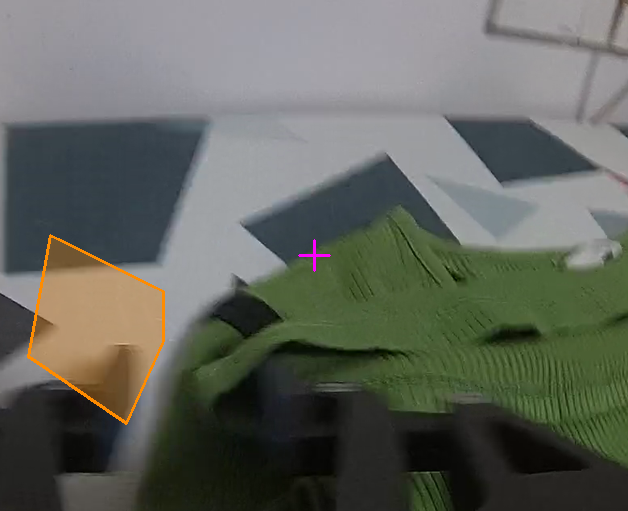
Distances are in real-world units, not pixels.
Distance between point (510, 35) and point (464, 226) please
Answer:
It comes to 172 mm.
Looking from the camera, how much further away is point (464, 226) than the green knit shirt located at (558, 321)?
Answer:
It's 82 mm farther away.
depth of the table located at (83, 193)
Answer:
I'd estimate 254 mm.
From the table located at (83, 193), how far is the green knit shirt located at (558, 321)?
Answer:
Around 208 mm.
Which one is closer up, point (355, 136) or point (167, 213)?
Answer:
Looks like point (167, 213).
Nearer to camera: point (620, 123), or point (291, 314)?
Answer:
I'd say point (291, 314).
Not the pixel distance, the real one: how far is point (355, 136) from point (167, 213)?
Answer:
~134 mm
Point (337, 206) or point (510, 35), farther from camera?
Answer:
Point (510, 35) is further.
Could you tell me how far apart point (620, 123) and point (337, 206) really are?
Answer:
I'd say 347 mm.
